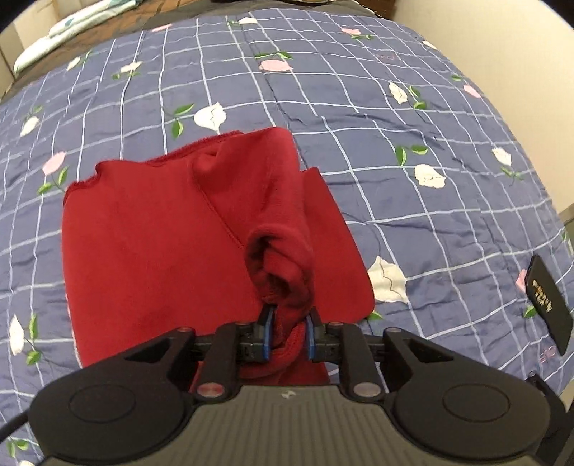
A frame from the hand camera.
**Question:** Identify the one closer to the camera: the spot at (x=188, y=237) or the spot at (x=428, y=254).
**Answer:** That would be the spot at (x=188, y=237).

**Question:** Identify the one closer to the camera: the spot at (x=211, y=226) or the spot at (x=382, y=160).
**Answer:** That would be the spot at (x=211, y=226).

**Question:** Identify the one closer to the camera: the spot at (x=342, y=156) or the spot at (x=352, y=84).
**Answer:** That would be the spot at (x=342, y=156).

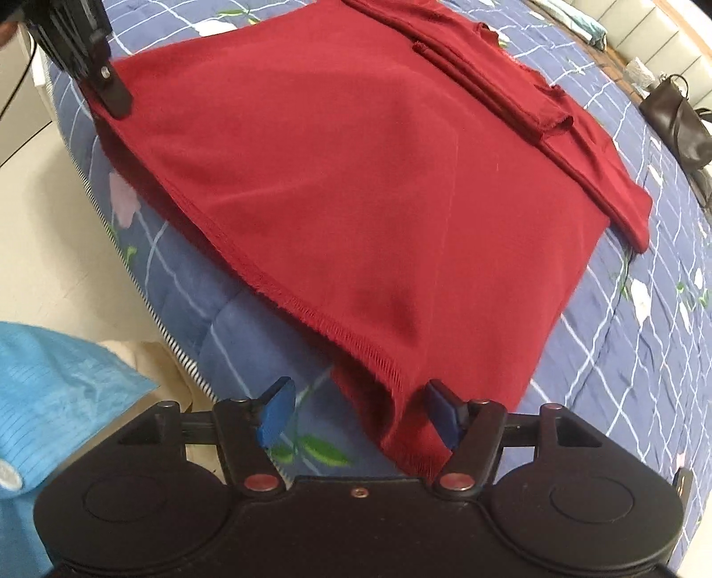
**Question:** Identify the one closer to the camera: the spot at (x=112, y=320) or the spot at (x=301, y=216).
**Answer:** That would be the spot at (x=301, y=216).

